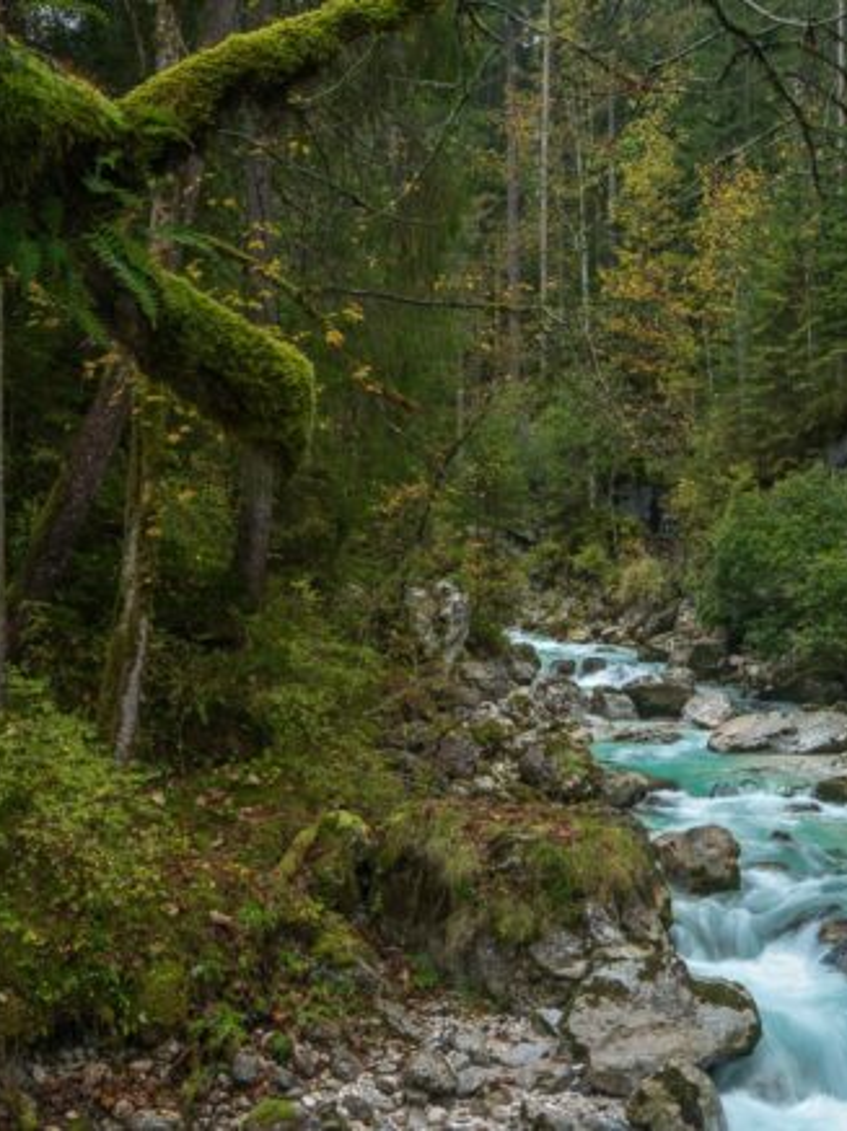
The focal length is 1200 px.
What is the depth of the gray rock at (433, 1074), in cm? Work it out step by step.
Endpoints: (402, 1077), (457, 1077)
Physical span ≈ 31.1 cm
Apparent span = 457 - 402 = 55 px
Depth = focal length × physical span / apparent span = 1200 × 31.1 / 55 = 678.5 cm
